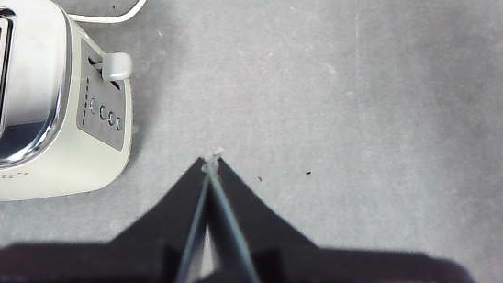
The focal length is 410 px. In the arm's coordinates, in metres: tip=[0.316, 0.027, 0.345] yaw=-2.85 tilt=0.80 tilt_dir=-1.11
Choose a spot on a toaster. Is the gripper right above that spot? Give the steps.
Toaster: at (8, 96)
Where the gripper would land: (264, 236)
Gap right in the image ≈ -0.188 m
Gap up in the image ≈ 0.092 m
Image right, in the arm's axes = (cos(yaw), sin(yaw)) = (cos(-2.85), sin(-2.85)) = (-0.958, -0.287)
Image up, in the arm's axes = (-sin(yaw), cos(yaw)) = (0.287, -0.958)
Move = gap right * image right + gap up * image up = -0.188 * (-0.958, -0.287) + 0.092 * (0.287, -0.958) = (0.207, -0.034) m
New position = tip + move = (0.316, 0.027) + (0.207, -0.034) = (0.523, -0.007) m
Length of the move = sqrt(0.207^2 + (-0.034)^2) = 0.210 m
Lined up (within 0.02 m)? 0.210 >= 0.02, so no
